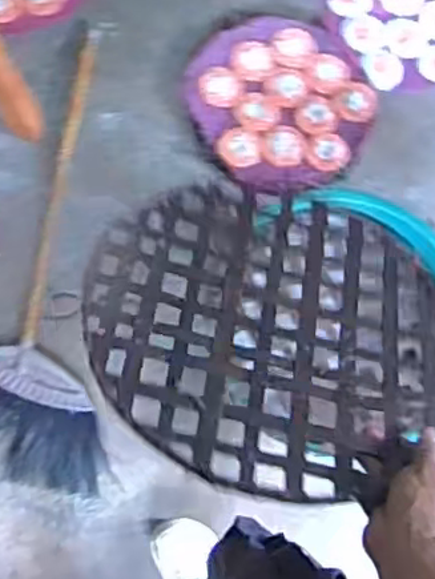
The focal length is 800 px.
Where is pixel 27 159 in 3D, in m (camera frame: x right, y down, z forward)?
(-0.354, -0.243, 1.505)

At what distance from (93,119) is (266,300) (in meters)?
0.862

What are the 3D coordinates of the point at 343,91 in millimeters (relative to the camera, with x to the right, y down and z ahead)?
(241, -377, 1516)

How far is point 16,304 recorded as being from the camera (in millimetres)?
1484

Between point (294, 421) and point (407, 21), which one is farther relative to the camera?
point (407, 21)

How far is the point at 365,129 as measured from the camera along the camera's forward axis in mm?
1497

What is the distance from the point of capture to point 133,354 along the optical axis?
71.7 centimetres

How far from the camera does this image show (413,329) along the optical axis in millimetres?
808

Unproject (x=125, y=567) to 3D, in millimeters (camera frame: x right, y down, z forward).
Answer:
(-154, 469, 1354)

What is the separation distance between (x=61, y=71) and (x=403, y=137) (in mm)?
671

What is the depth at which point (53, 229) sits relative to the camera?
1.478 metres

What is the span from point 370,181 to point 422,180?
0.322 ft

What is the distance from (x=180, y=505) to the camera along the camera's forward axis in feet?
4.505

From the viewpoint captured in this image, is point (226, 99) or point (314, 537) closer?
point (314, 537)

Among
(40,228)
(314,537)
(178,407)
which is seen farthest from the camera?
(40,228)

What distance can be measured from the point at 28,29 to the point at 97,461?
2.742 feet

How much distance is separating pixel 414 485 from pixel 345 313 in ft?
0.703

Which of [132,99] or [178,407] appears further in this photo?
[132,99]

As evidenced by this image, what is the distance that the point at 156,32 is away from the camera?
1.598m

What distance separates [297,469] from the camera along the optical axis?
67.0 centimetres

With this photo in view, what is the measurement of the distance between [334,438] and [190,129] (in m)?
0.972

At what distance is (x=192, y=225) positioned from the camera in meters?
0.832

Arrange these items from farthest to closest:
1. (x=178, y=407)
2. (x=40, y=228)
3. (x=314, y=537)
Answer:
1. (x=40, y=228)
2. (x=314, y=537)
3. (x=178, y=407)
